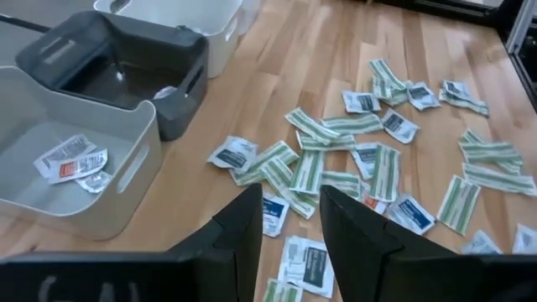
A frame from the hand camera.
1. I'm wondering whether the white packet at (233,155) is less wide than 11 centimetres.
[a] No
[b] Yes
[b]
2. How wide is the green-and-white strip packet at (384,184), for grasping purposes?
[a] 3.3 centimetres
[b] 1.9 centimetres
[a]
